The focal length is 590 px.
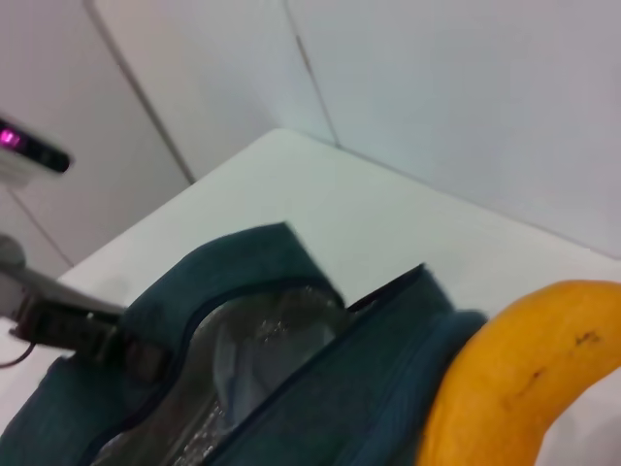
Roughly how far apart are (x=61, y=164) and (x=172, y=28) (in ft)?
1.859

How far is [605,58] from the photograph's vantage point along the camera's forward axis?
345mm

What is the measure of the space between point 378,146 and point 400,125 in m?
0.067

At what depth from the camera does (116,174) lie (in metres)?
1.453

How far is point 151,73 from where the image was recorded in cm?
116.8

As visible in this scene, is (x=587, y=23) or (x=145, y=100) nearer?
(x=587, y=23)

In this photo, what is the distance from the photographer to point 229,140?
3.471 feet

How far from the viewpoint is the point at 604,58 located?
345 mm

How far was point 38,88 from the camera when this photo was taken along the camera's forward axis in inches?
50.19

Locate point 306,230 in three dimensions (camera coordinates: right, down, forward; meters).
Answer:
(-0.012, -0.005, 0.642)

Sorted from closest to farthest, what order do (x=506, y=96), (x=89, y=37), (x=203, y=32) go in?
(x=506, y=96)
(x=203, y=32)
(x=89, y=37)

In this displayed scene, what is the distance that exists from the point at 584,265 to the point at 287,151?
415 millimetres

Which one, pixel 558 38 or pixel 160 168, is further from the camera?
pixel 160 168

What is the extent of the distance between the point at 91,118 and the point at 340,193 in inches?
35.83

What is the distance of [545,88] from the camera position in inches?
15.51

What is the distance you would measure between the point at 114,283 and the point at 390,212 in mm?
349

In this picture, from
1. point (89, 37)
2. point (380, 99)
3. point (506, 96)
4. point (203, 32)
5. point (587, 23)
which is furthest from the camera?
point (89, 37)

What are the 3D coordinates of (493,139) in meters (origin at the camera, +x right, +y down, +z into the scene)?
(0.142, -0.077, 0.476)

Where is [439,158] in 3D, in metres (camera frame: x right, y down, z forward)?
(0.117, -0.073, 0.564)

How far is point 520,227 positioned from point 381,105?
177mm

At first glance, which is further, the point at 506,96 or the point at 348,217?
the point at 348,217

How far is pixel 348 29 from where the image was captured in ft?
1.744

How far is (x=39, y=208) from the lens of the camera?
1.377 meters
